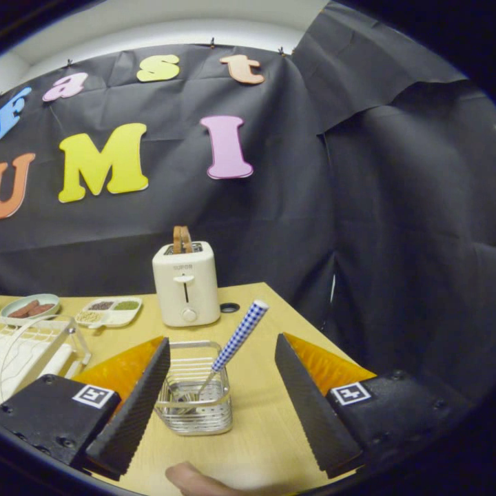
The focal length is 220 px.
The cream toaster has a width of 12.1 centimetres.
